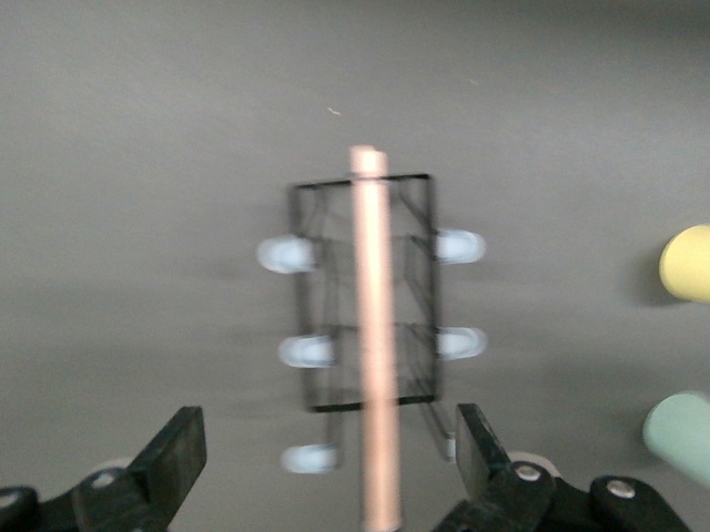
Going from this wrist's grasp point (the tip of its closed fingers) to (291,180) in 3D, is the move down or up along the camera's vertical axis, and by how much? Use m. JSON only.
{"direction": "up", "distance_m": 0.148}

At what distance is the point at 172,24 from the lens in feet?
1.252

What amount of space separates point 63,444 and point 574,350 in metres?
0.538

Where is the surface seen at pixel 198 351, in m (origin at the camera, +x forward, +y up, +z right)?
(0.431, -0.082, -0.161)

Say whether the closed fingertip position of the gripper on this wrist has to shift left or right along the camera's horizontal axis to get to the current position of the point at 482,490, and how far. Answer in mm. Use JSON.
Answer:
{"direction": "right", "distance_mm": 43}

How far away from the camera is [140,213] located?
0.408 metres

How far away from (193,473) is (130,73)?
380 mm

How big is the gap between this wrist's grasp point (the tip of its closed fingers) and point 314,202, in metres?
0.276

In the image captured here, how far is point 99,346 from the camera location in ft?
1.406

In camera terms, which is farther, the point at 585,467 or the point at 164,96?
the point at 585,467

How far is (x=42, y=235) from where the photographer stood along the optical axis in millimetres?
410

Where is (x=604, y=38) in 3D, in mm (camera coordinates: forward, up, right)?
(389, 213, 224)

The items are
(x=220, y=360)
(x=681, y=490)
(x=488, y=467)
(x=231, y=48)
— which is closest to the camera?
(x=488, y=467)

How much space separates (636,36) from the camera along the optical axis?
389 millimetres

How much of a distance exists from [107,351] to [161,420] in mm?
89

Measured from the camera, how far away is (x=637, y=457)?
45.9 cm

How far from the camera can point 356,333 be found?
16.93 inches

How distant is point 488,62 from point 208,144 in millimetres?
270

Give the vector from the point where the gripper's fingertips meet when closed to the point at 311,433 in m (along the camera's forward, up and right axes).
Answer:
(0.284, -0.108, -0.039)

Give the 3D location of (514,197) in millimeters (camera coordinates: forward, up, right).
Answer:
(412, 70, 149)

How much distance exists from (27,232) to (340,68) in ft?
1.102

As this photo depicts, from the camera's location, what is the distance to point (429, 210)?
412 millimetres

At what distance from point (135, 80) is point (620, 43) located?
44.4 centimetres

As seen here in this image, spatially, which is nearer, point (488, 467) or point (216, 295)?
point (488, 467)

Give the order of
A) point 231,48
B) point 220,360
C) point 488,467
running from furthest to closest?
1. point 220,360
2. point 231,48
3. point 488,467

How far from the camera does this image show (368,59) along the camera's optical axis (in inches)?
15.32
